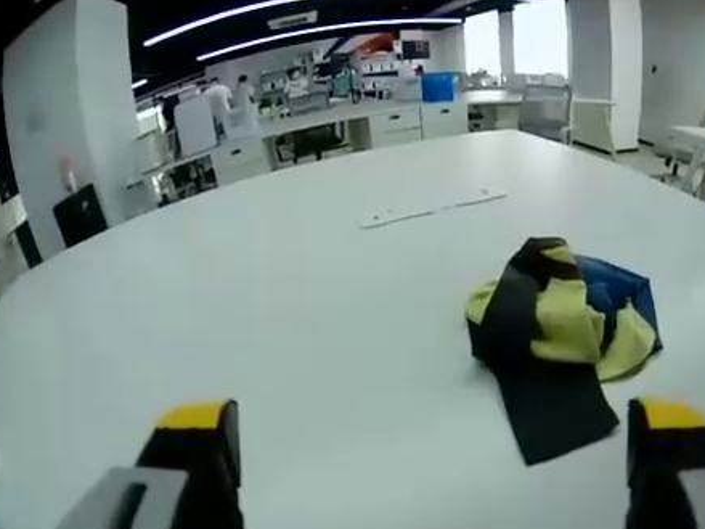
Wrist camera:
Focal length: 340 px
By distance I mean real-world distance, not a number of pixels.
Operator: From the point at <540, 200>, how far is the point at <635, 362>?
Robot: About 43 cm.
Operator: The point at <448, 431> vs the point at <540, 200>: is the first one nearer the camera?
Robot: Yes.
Operator: What's the depth to the point at <315, 135>?
Robot: About 320 cm.
Operator: Need to know the nearer one: the point at <453, 42> or the point at <614, 81>.
Robot: The point at <614, 81>.
Operator: Tell me the distance between the point at <614, 81> and the point at <448, 431>.
Robot: About 458 cm.
Operator: Could you work out the distance between the point at <468, 97> and the point at <453, 42>?
Robot: About 473 cm.
